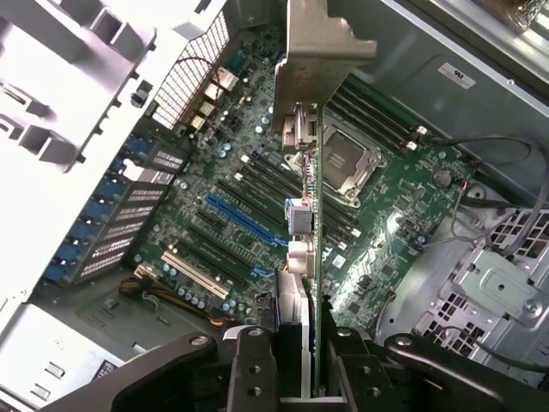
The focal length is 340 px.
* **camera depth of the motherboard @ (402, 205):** 39.2 cm
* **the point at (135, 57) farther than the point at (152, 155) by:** 11.2 cm
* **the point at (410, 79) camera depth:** 32.9 cm
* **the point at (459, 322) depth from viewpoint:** 36.6 cm
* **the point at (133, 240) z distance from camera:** 38.6 cm
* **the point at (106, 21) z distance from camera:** 36.2 cm
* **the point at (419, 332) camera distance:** 41.0 cm
